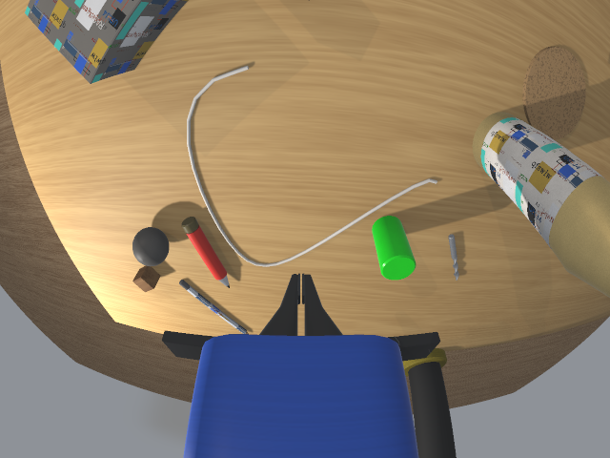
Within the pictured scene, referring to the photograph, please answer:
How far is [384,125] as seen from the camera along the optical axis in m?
0.179

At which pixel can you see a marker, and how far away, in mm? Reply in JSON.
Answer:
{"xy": [205, 249], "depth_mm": 248}

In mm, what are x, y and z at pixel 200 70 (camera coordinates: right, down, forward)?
(-74, -112, 157)

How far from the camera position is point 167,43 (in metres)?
0.142

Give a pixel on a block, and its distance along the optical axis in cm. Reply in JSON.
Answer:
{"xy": [146, 279], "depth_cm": 27.8}

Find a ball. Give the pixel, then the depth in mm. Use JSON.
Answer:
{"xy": [151, 246], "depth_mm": 224}

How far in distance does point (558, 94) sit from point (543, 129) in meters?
0.036

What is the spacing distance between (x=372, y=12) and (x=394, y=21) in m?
0.015

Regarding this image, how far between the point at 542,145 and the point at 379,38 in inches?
4.89

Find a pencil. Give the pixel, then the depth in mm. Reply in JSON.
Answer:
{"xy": [212, 306], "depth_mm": 325}

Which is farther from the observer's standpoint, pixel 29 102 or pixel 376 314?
pixel 376 314

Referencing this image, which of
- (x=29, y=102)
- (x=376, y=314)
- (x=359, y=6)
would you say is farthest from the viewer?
(x=376, y=314)

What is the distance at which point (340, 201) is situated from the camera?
0.732ft

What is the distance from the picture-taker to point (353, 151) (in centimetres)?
19.4

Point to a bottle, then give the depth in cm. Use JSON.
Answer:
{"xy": [551, 193], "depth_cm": 9.9}

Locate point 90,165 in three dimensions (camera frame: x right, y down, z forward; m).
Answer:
(-0.217, -0.064, 0.204)

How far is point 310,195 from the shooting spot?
220 mm

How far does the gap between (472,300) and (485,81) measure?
279mm

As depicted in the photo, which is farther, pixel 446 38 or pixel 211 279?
pixel 211 279

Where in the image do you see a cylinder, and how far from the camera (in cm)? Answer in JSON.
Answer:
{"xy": [393, 248], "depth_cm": 19.7}

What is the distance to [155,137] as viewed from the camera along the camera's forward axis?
7.46 inches

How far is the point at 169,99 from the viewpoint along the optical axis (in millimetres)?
170

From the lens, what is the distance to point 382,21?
0.132 metres
